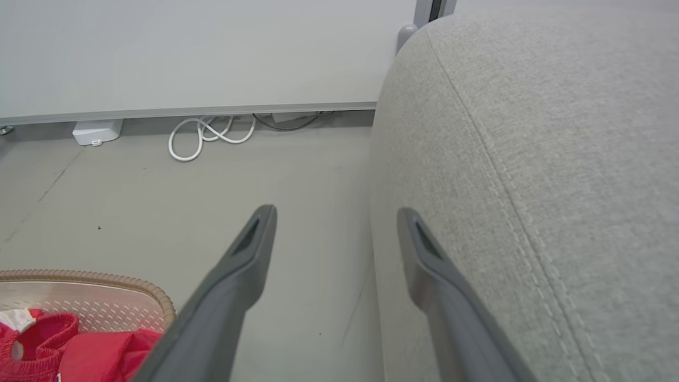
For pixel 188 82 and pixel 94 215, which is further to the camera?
pixel 188 82

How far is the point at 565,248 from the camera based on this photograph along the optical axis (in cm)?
12.1

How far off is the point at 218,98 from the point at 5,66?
1.370 ft

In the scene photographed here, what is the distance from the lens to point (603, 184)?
0.131 m

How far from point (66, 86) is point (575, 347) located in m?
0.875

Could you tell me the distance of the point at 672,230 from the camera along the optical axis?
0.110m

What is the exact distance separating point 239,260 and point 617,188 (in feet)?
0.513

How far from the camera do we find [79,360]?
27.4 centimetres

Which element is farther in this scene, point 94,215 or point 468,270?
point 94,215

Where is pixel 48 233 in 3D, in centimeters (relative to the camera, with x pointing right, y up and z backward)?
(-53.2, -7.7, -53.1)

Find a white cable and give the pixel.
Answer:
(203, 136)

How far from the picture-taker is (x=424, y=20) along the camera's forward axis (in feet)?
1.893

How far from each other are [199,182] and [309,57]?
336 millimetres

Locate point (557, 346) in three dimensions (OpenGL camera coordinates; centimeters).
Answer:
(7.8, -5.6, -10.5)

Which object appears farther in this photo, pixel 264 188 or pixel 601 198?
pixel 264 188

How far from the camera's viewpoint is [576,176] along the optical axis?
0.453 feet

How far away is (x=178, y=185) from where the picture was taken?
0.618m

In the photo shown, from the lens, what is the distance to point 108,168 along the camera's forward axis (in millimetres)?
650
